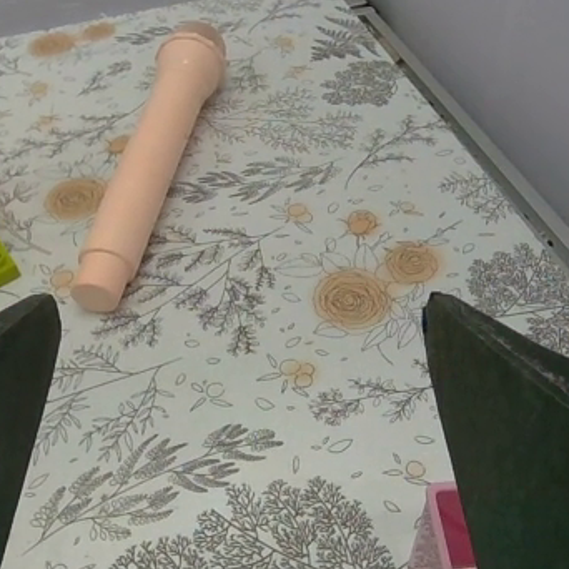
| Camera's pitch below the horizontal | 50° |
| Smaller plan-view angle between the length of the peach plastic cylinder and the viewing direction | 14° |
